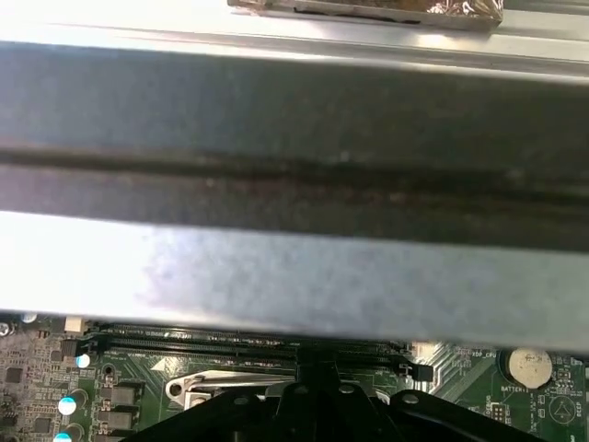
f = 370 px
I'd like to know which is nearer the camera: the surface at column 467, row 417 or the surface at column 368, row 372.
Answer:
the surface at column 467, row 417
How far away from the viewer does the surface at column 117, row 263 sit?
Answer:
6.3 cm
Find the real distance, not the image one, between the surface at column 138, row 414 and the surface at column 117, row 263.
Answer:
13.4 cm
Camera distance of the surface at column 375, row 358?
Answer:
16.8 cm
